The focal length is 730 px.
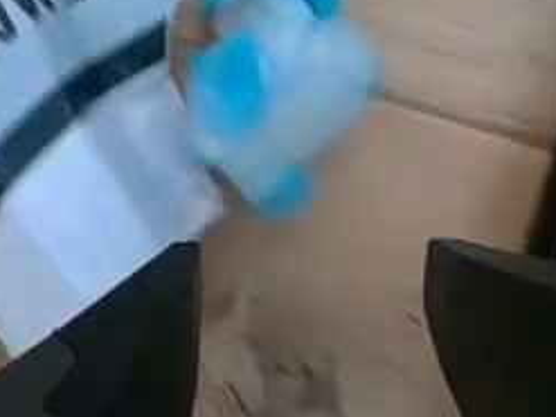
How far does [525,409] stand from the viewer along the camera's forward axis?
3.21 inches

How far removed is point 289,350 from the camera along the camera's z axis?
0.643 ft

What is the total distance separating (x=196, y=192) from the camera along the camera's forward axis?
0.567 feet

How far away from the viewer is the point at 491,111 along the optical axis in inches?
7.86

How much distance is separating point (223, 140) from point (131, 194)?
24mm

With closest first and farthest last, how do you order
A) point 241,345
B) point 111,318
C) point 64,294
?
point 111,318
point 64,294
point 241,345

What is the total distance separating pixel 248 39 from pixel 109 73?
0.107 feet

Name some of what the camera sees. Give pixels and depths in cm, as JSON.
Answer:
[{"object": "light-blue wad", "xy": [275, 80], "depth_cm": 15.9}]

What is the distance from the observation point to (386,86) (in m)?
0.19

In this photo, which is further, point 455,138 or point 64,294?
point 455,138

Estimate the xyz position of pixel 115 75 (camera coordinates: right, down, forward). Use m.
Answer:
(-0.037, -0.030, 0.162)

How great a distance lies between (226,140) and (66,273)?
0.150 ft

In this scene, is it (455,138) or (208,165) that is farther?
(455,138)

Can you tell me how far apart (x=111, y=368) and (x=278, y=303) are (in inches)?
5.06

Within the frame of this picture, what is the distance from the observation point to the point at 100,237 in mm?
158

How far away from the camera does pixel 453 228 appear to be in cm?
20.3

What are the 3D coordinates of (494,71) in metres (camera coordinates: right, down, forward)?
(0.058, -0.037, 0.198)

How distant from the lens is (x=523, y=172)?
20.5cm
